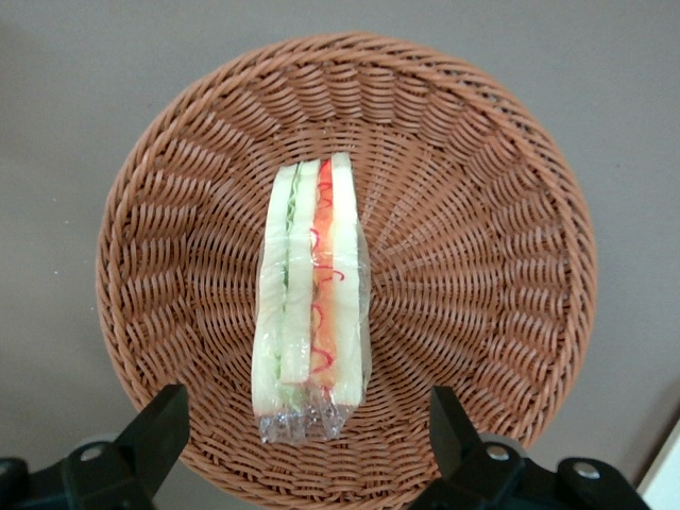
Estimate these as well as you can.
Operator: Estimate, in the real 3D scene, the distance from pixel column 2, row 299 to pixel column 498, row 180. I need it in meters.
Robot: 0.358 m
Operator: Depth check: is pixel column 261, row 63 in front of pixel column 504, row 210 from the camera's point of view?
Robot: Yes
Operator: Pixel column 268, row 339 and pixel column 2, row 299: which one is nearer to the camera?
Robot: Pixel column 268, row 339
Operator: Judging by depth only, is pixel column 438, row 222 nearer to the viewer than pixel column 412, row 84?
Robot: No
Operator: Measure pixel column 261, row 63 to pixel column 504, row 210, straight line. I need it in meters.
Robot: 0.168 m
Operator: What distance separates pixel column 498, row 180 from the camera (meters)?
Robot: 0.250 m
